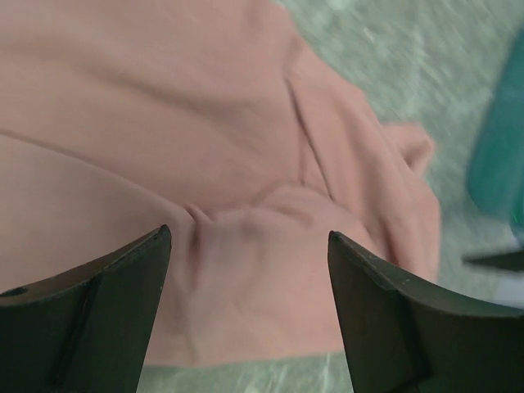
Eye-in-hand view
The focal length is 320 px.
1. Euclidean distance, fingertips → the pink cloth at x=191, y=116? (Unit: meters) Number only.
0.110
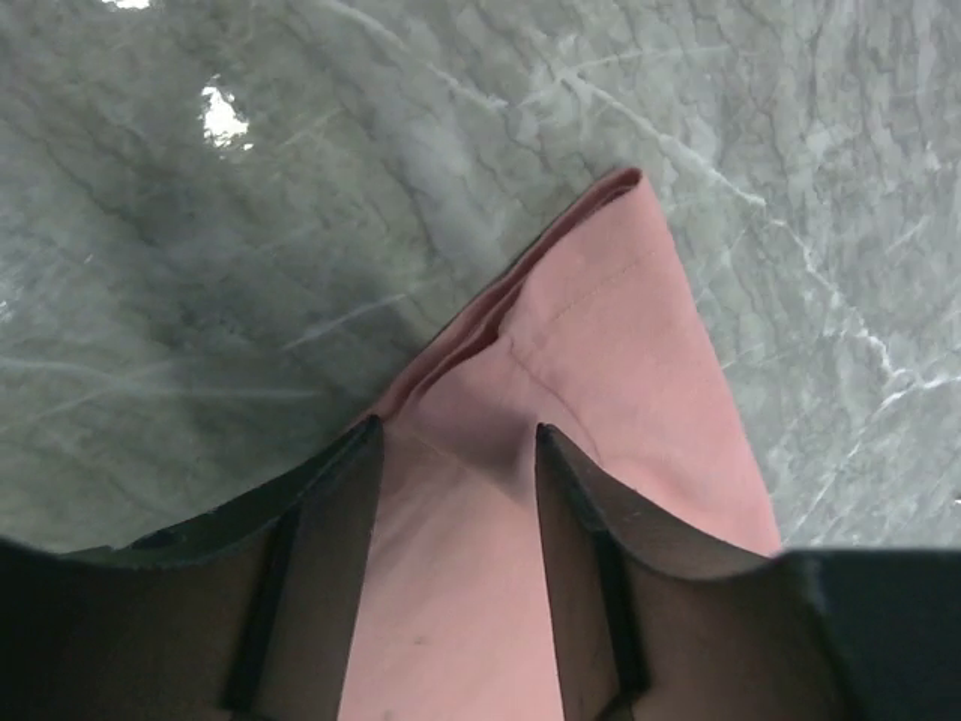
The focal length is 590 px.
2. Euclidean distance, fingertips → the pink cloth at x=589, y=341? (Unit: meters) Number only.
0.050
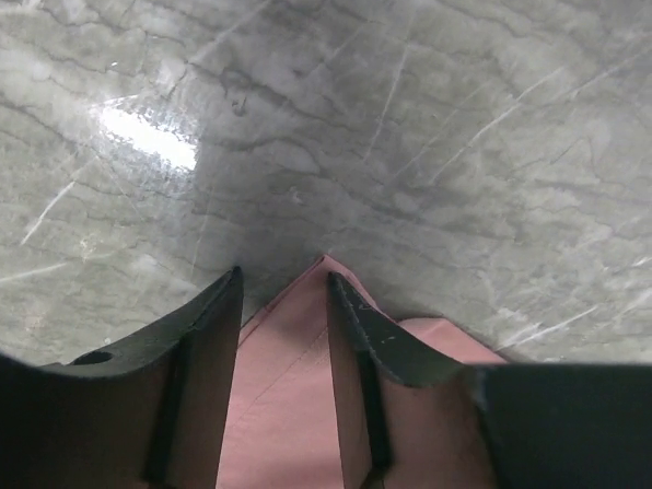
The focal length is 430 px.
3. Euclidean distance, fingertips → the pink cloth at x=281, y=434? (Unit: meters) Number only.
0.085
